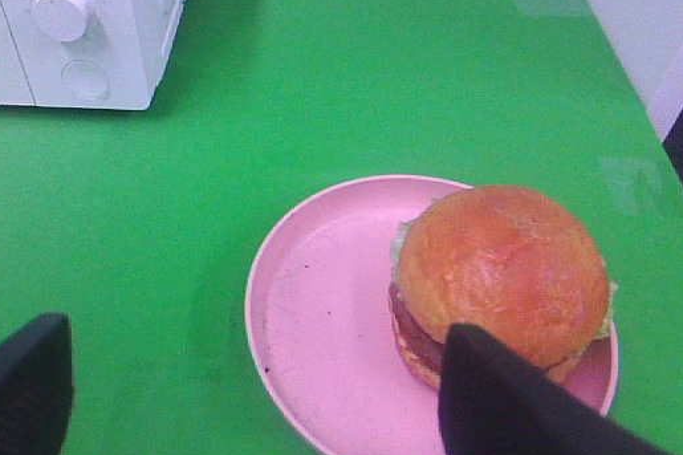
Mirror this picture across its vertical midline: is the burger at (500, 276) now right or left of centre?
left
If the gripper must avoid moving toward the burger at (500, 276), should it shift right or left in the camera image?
left
